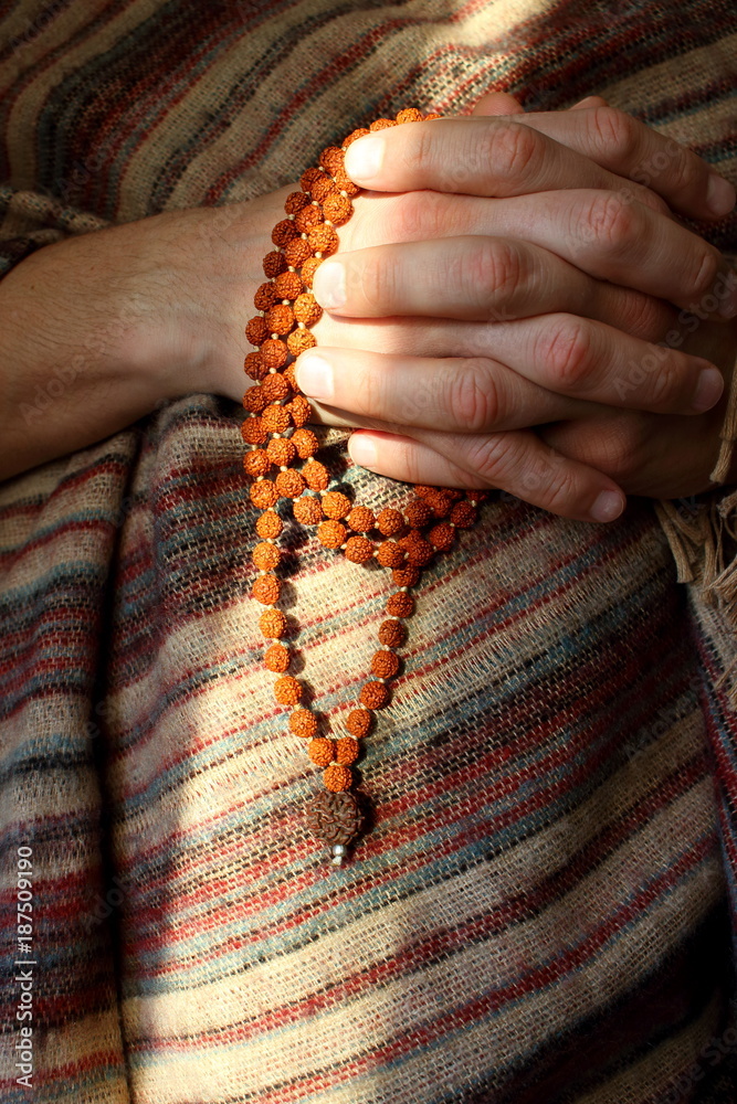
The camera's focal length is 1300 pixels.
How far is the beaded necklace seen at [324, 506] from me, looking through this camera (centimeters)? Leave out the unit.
34.8

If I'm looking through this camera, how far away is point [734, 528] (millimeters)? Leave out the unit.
371

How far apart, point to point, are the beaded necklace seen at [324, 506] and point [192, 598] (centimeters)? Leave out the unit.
4.3

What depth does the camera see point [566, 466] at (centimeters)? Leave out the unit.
33.8

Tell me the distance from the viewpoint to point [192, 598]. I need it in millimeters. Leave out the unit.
347

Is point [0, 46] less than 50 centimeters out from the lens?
yes

